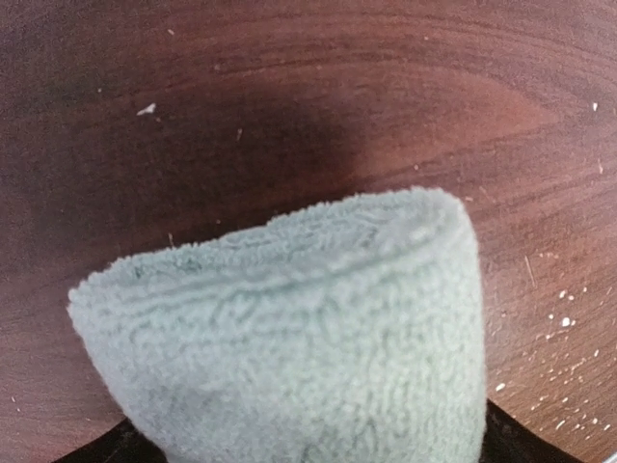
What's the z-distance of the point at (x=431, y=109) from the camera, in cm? It's about 8.4 centimeters away.
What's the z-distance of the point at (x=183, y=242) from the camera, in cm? It's about 8.5 centimeters away.
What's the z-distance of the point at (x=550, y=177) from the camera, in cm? It's about 9.3 centimeters away.
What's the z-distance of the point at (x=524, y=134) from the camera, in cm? It's about 8.9 centimeters away.
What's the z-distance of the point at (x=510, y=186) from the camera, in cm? It's about 9.2 centimeters away.
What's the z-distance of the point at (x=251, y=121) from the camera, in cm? It's about 8.0 centimeters away.
